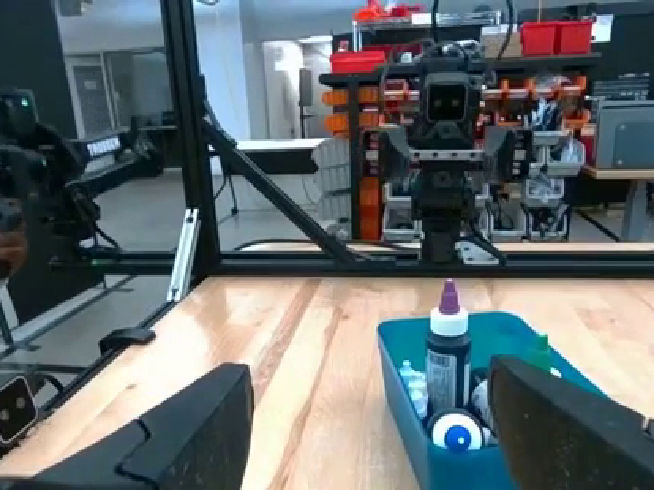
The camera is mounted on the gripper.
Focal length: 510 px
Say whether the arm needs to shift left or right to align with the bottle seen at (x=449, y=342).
right
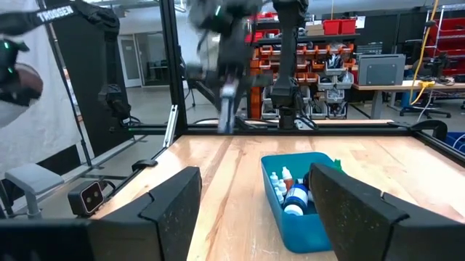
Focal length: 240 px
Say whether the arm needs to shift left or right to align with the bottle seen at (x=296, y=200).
right
